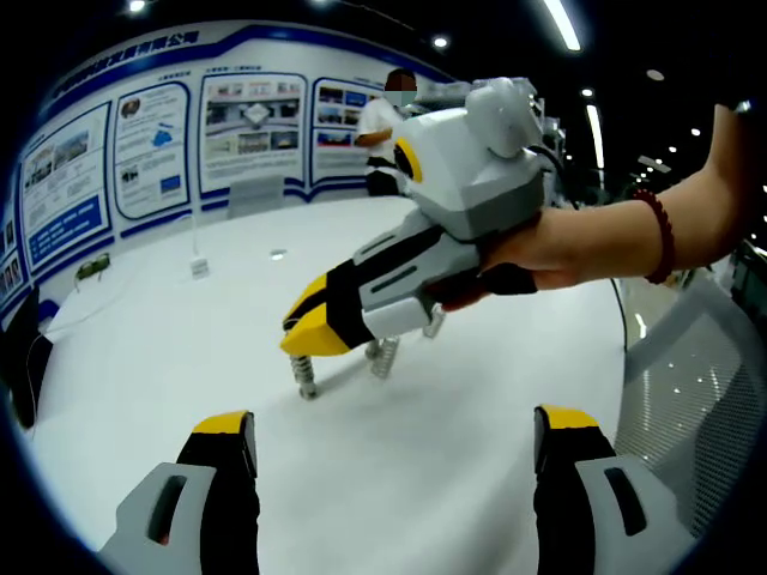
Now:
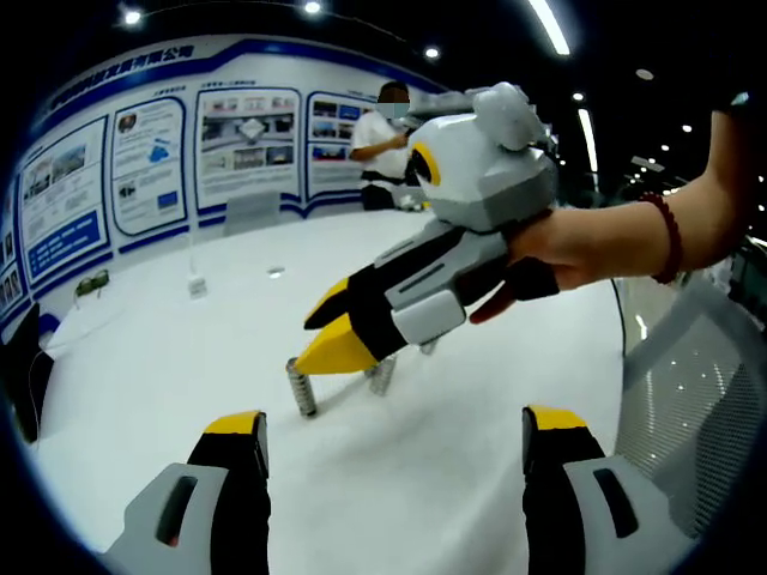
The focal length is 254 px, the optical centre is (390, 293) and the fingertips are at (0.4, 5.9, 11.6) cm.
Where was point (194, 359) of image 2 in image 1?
[194, 341]
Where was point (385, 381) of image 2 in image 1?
[387, 363]
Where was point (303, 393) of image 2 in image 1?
[304, 374]
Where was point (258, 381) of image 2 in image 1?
[255, 366]
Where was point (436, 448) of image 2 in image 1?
[436, 433]
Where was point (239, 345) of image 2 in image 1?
[238, 327]
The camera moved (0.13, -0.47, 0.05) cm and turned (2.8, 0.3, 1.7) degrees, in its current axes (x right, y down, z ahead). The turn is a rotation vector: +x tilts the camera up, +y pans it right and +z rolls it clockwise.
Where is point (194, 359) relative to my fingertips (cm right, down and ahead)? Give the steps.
In image 1: (194, 341)
Lens distortion: too large to triangulate
Depth by eye ≈ 23.1 cm
Right of the camera ≈ -23.4 cm
Down from the camera ≈ 8.0 cm
Offset = (right, down, depth) − fingertips = (-23.4, 8.0, 23.1) − (0.4, 5.9, 11.6) = (-23.8, 2.1, 11.5) cm
Between the fingers? no
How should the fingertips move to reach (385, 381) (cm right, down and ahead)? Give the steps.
In image 1: (387, 363)
Lens distortion: small
Corrected for the turn = (387, 363) rotated by (-2.8, -0.3, -1.7) degrees = (388, 377)
Parallax in y = 377 − 381 = -4 px, too small to triangulate
Depth by eye ≈ 22.6 cm
Right of the camera ≈ -0.4 cm
Down from the camera ≈ 8.1 cm
Offset = (right, down, depth) − fingertips = (-0.4, 8.1, 22.6) − (0.4, 5.9, 11.6) = (-0.8, 2.2, 11.0) cm
Between the fingers? no
